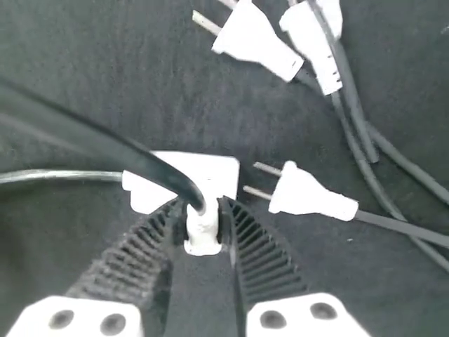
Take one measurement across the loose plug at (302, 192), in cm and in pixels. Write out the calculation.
True span ≈ 2.1 cm
Edges: (290, 213), (313, 176)
Span in the image = √((313 - 290)² + (213 - 176)²) = 44 px
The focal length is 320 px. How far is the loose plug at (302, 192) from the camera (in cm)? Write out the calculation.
Distance = focal length · true span / span in the image = 320 · 2.1 / 44 = 15.3 cm
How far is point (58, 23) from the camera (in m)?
0.16
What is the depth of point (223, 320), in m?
0.17
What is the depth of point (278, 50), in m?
0.14
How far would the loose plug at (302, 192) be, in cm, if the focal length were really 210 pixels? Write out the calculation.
Distance = focal length · true span / span in the image = 210 · 2.1 / 44 = 10.0 cm
